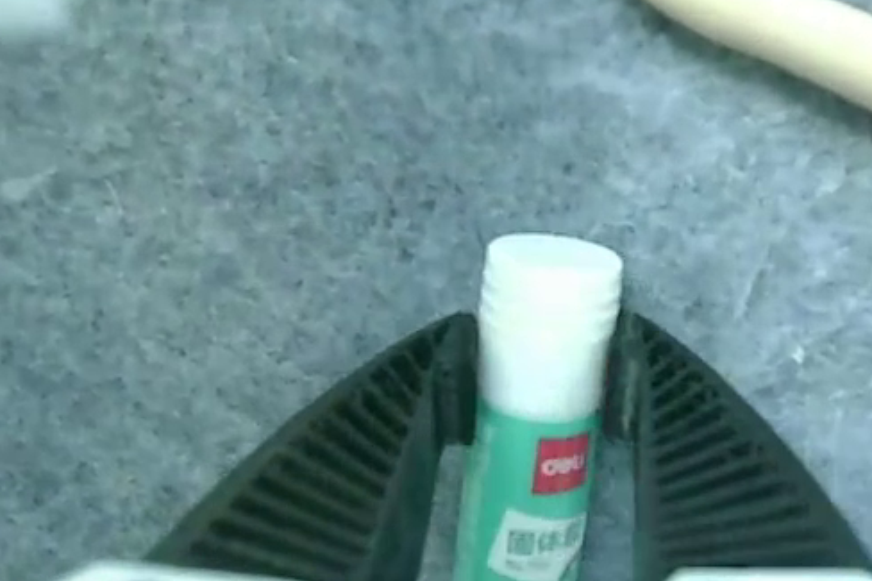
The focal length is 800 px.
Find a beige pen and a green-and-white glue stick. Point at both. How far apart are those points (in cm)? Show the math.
Beige pen: pixel (838, 54), depth ≈ 10.1 cm
Green-and-white glue stick: pixel (544, 385), depth ≈ 10.9 cm
Difference in the image plane ≈ 5.7 cm
Depth difference = 10.9 − 10.1 = 0.8 cm
Distance = √(difference in the image plane² + depth difference²) = √(5.7² + 0.8²) = 5.8 cm
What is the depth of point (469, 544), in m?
0.12
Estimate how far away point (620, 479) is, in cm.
12.8
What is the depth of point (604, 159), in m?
0.12
